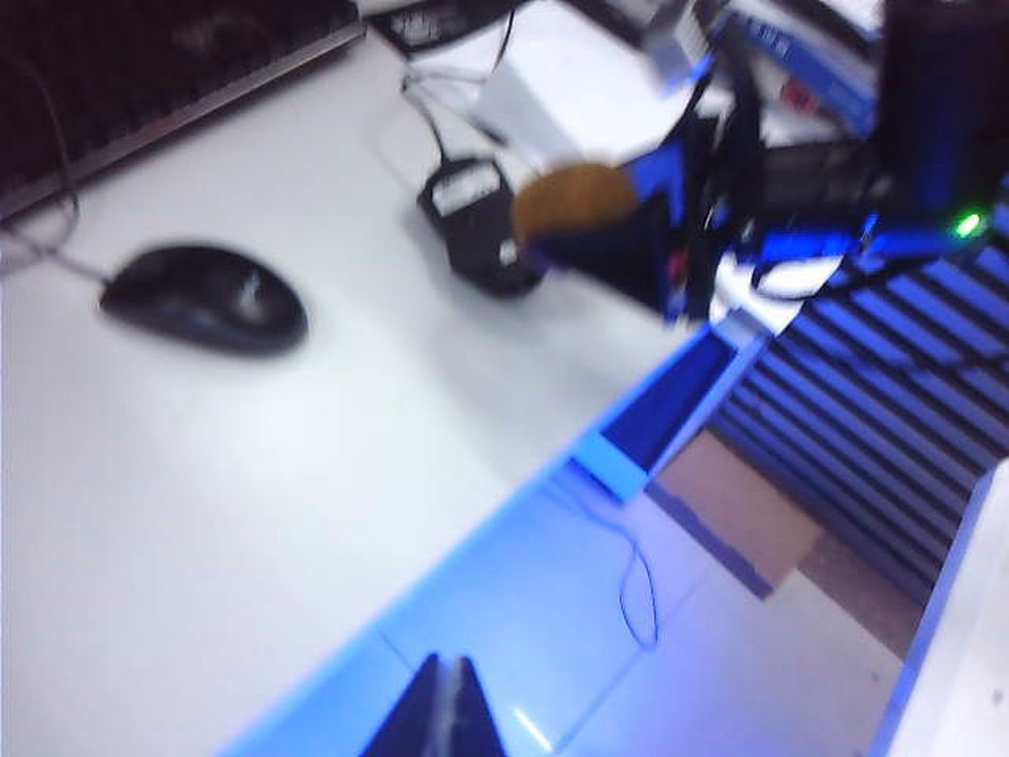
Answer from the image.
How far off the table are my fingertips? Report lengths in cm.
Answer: 24.3
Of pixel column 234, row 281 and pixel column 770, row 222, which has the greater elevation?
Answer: pixel column 770, row 222
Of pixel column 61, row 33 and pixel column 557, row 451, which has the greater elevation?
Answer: pixel column 61, row 33
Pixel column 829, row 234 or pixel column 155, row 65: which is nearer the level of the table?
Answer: pixel column 155, row 65
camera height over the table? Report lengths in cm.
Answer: 34.1
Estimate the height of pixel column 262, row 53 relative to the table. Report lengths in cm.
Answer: 3.4
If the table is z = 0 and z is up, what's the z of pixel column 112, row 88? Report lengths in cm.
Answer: 3.8
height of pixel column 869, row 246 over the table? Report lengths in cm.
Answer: 15.3
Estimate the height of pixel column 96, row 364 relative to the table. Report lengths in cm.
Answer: 0.0
